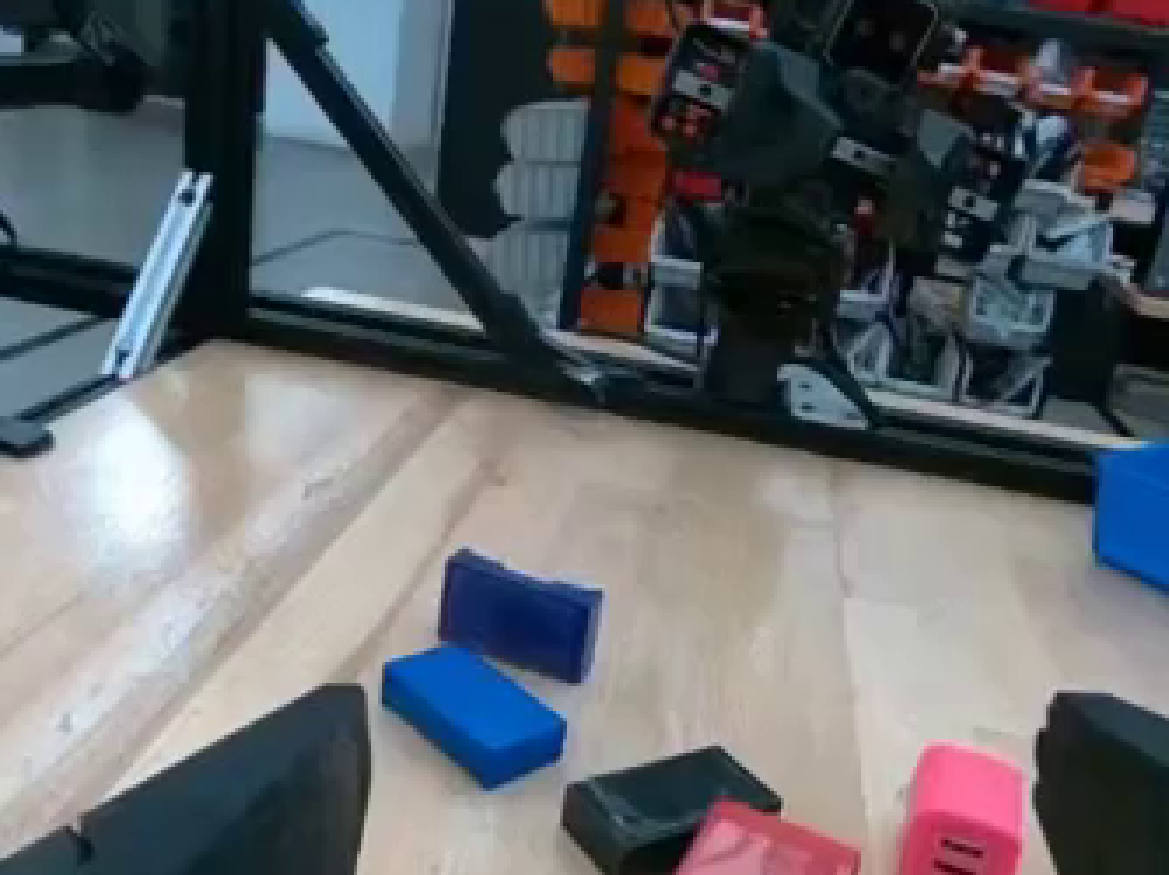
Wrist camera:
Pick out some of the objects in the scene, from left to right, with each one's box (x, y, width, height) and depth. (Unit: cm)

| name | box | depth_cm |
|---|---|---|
| blue rectangular block | [382, 644, 185, 144] | 37.3 |
| dark blue block | [438, 550, 164, 132] | 43.8 |

